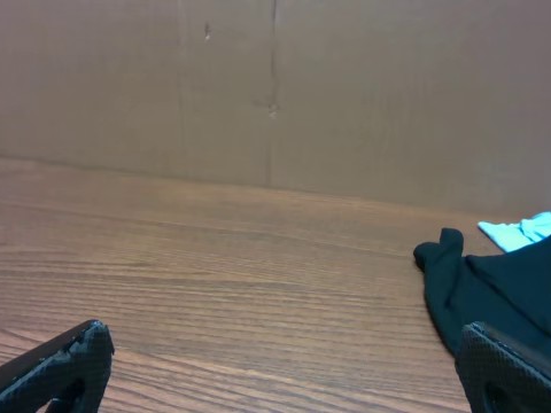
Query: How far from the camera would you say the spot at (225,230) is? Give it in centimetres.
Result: 51.0cm
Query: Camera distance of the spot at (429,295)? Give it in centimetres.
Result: 38.1cm
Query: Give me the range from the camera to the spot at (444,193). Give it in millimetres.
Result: 596mm
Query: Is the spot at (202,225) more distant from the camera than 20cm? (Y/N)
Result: Y
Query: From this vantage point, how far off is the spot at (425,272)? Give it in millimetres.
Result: 415mm
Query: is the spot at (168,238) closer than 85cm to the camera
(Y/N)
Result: Y
